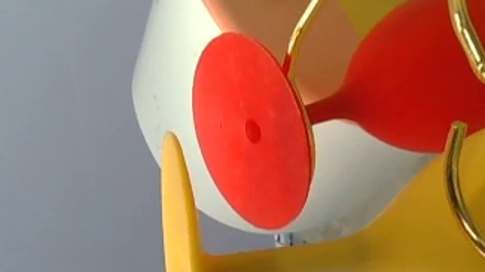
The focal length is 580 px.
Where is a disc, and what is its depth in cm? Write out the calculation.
Location: (252, 125)
Edges: (221, 34), (285, 226)
Apparent span = √((285 - 221)² + (226 - 34)²) = 202 px
Actual span ≈ 7.5 cm
Depth = focal length · actual span / apparent span = 580 · 7.5 / 202 = 21.5 cm
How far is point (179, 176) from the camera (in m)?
0.155
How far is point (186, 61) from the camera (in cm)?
35.9
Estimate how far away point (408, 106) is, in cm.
24.9
